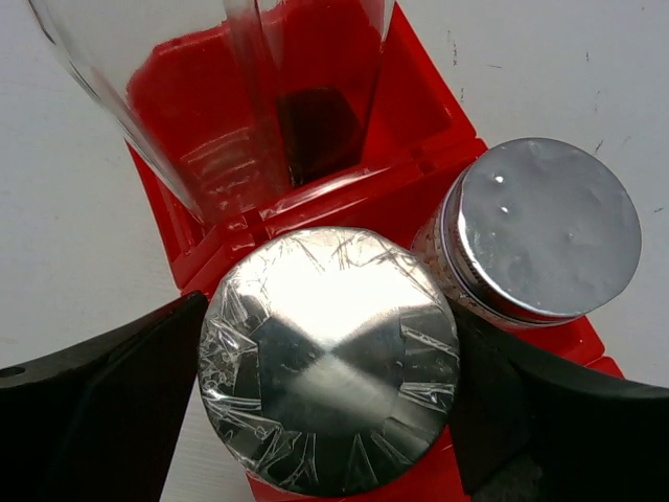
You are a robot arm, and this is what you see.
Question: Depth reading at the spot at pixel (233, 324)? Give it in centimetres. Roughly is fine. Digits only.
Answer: 10

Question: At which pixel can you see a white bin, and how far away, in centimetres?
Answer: White bin not found.

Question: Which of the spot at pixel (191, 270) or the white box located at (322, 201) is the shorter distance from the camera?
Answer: Not visible.

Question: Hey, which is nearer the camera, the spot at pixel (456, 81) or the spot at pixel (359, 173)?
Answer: spot at pixel (359, 173)

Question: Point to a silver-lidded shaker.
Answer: (329, 418)

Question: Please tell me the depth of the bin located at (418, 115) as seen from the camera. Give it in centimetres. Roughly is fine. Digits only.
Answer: 24

